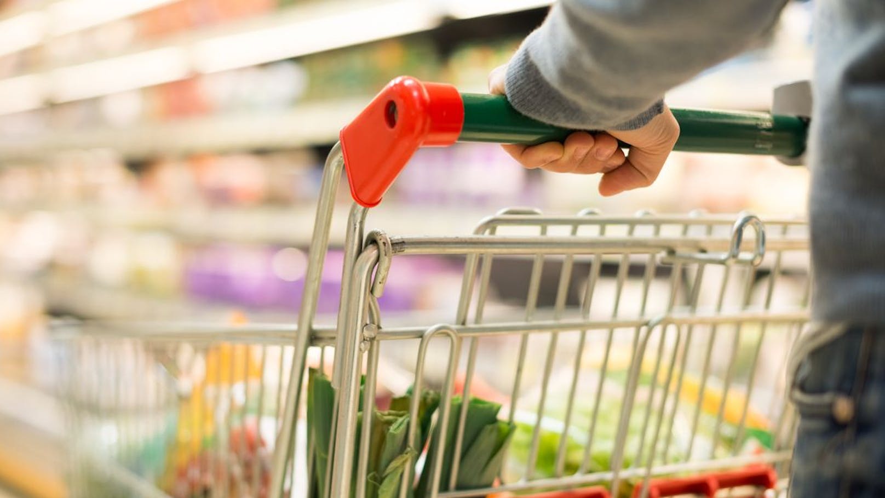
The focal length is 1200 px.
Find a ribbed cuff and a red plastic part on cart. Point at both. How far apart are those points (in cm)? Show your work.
Ribbed cuff: at (556, 103), depth ≈ 80.4 cm
Red plastic part on cart: at (397, 133), depth ≈ 79.8 cm
Difference across the image ≈ 10.8 cm
Depth difference = 80.4 − 79.8 = 0.6 cm
Distance = √(difference across the image² + depth difference²) = √(10.8² + 0.6²) = 10.8 cm
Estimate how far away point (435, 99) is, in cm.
80.1
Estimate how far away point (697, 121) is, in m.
0.927
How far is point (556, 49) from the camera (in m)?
0.764
